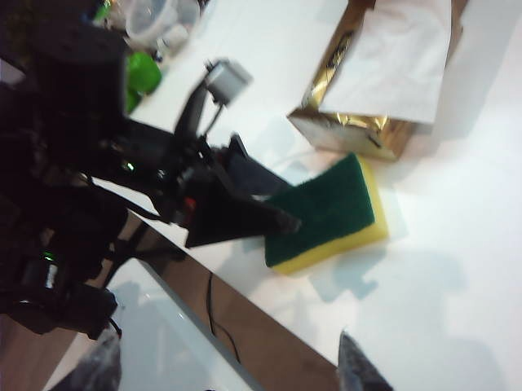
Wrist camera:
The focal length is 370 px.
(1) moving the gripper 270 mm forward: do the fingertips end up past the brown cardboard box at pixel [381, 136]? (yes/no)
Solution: Yes
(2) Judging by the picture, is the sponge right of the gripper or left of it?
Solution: Right
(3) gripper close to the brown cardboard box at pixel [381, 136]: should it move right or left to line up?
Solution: Right
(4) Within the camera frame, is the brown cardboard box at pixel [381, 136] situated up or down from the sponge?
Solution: Up
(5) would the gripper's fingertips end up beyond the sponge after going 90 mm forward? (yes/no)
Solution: No
